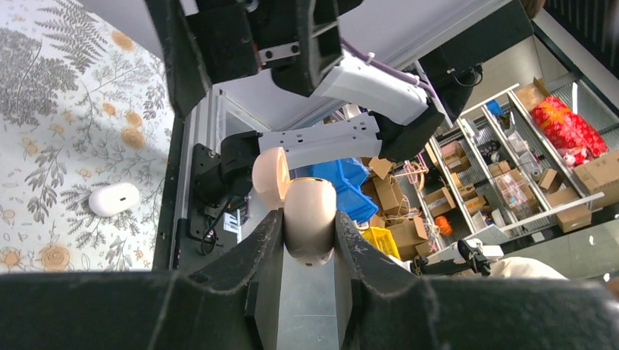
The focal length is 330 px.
Question: Find how much deeper the point at (x=535, y=139) is than the point at (x=32, y=122) in this image. Roughly is fine. Answer in a sentence.
Answer: The offset in depth of the point at (x=535, y=139) relative to the point at (x=32, y=122) is 313 cm.

Question: Estimate the distance that separates the point at (x=364, y=89) and the point at (x=561, y=142). Roughly is fine. Answer in a sentence.
Answer: The point at (x=561, y=142) lies at a distance from the point at (x=364, y=89) of about 382 cm.

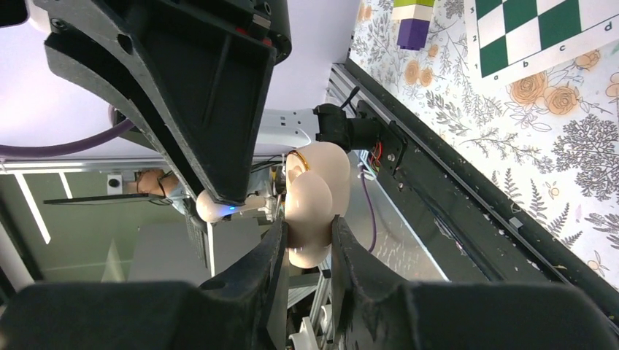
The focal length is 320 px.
Question: Find how much deeper the point at (x=255, y=162) is than the point at (x=414, y=51) in this image. Roughly is fine. Answer in a sentence.
Answer: The offset in depth of the point at (x=255, y=162) relative to the point at (x=414, y=51) is 44 cm.

Question: Estimate the distance that separates the point at (x=66, y=222) and the point at (x=255, y=162). Roughly is fine. Answer in a sentence.
Answer: The point at (x=255, y=162) lies at a distance from the point at (x=66, y=222) of about 264 cm.

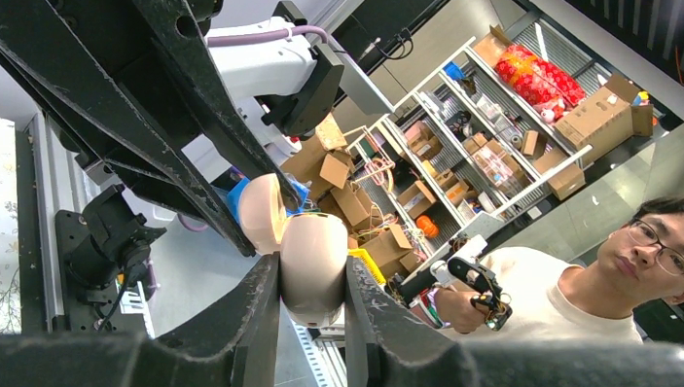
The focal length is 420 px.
Question: Estimate the distance that separates the point at (x=680, y=171) and the point at (x=587, y=239). Roughly is fine. Answer in a sentence.
Answer: The point at (x=587, y=239) lies at a distance from the point at (x=680, y=171) of about 94 cm.

